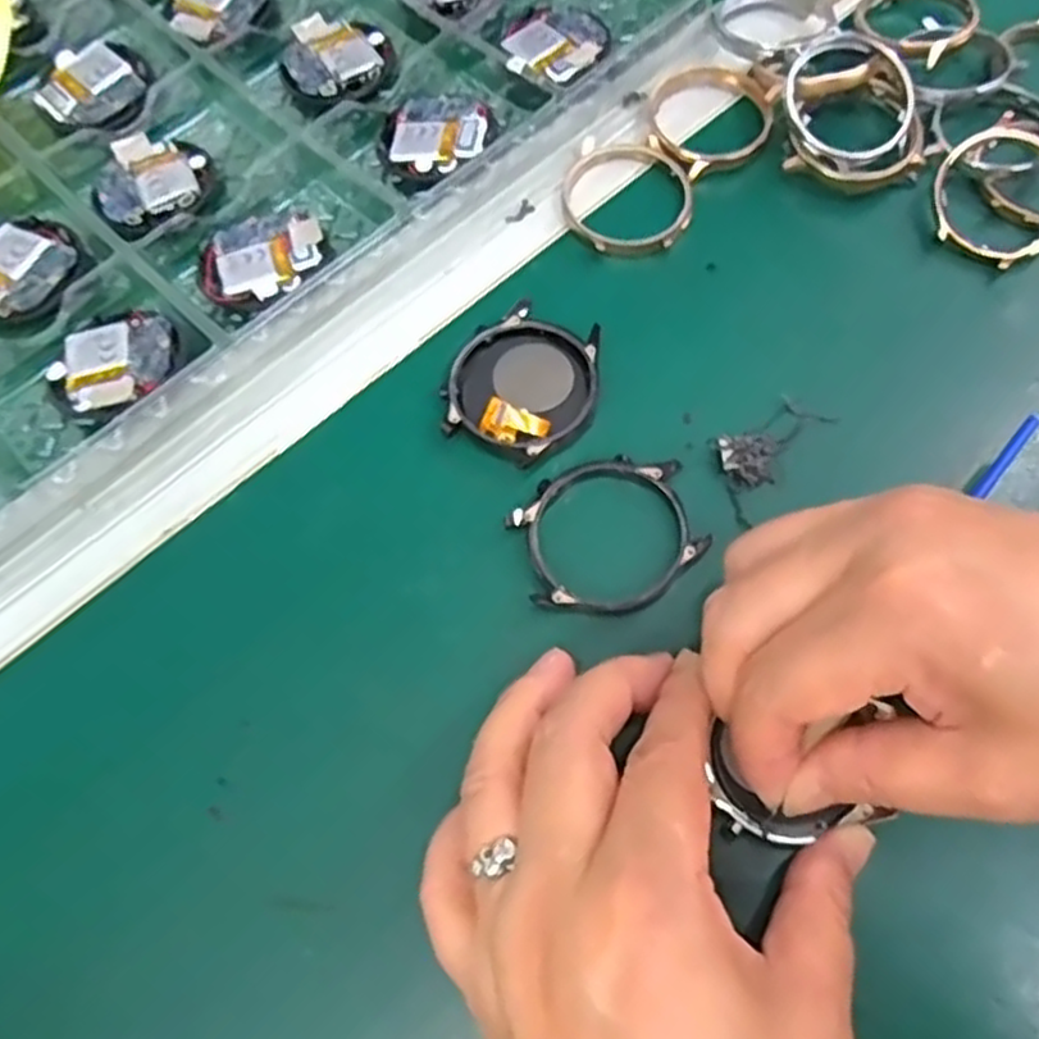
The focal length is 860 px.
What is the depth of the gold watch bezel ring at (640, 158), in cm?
29.9
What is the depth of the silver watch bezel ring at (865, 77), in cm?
30.0
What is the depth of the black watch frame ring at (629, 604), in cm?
25.1
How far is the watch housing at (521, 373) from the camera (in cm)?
26.6
